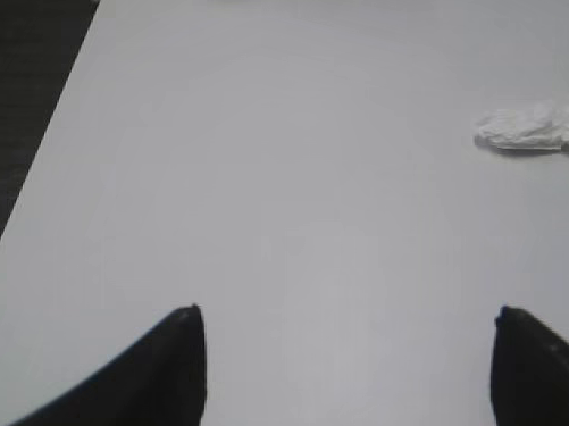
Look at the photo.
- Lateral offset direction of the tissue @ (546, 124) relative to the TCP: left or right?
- right
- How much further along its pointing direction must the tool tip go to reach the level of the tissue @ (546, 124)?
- 0.304 meters
